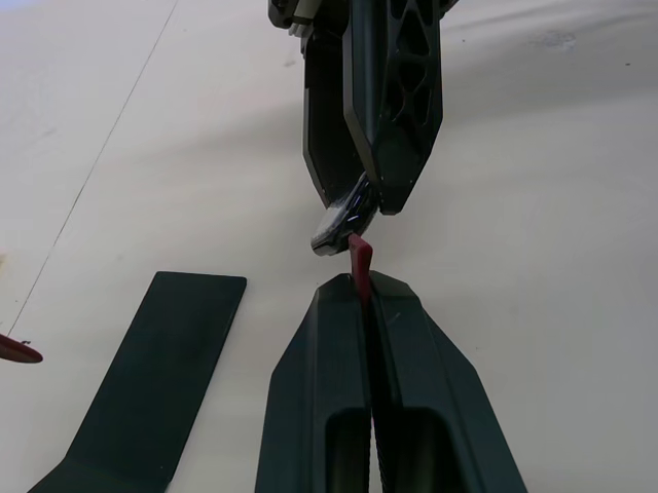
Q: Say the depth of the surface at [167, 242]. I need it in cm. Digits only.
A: 24.0
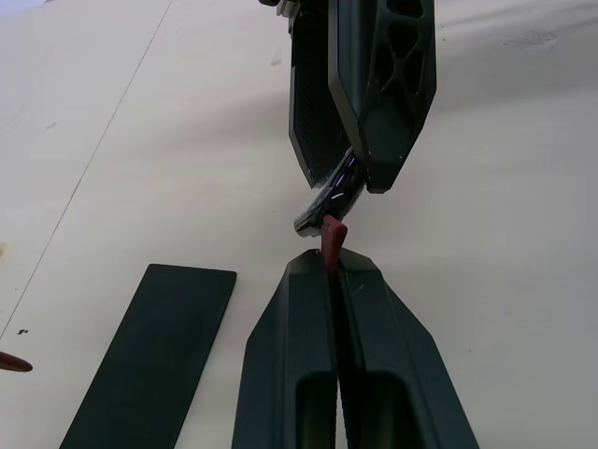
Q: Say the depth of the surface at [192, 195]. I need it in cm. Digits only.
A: 24.1
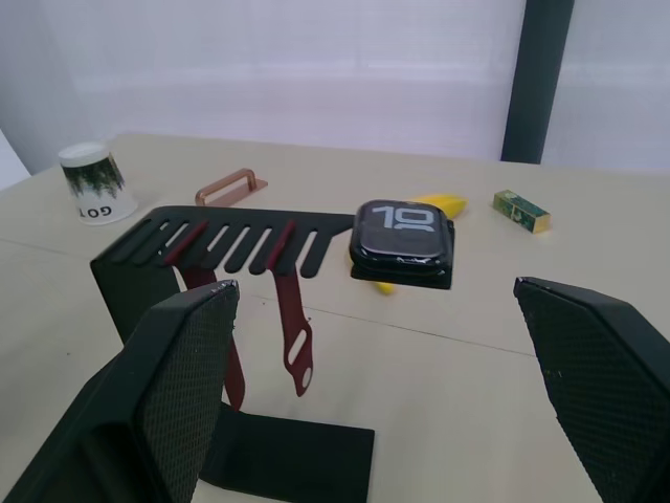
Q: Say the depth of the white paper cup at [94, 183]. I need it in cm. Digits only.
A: 51.9
